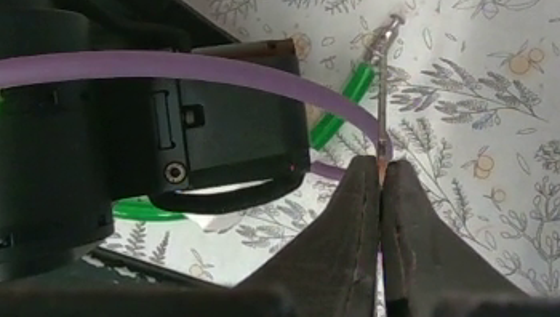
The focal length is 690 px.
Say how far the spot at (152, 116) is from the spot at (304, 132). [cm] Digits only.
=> 5.4
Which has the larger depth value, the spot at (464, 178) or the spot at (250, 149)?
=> spot at (464, 178)
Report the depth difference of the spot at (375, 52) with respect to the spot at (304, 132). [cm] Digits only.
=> 14.1
